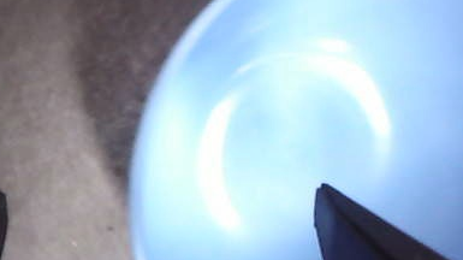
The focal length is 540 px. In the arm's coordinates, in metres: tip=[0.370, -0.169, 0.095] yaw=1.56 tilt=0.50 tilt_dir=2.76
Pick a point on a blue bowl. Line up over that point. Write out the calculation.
Blue bowl: pixel (334, 142)
Spot straight below the gripper: (149, 191)
Offset right in the image ≈ 0.072 m
Offset up in the image ≈ 0.012 m
Image right, in the arm's axes = (cos(yaw), sin(yaw)) = (cos(1.56), sin(1.56)) = (0.011, 1.000)
Image up, in the arm's axes = (-sin(yaw), cos(yaw)) = (-1.000, 0.011)
Move = offset right * image right + offset up * image up = 0.072 * (0.011, 1.000) + 0.012 * (-1.000, 0.011) = (-0.011, 0.072) m
Goal = tip + move = (0.370, -0.169) + (-0.011, 0.072) = (0.359, -0.097) m
Length of the move = sqrt((-0.011)^2 + 0.072^2) = 0.073 m
Lined up already (within 0.02 m)? 0.073 >= 0.02, so no
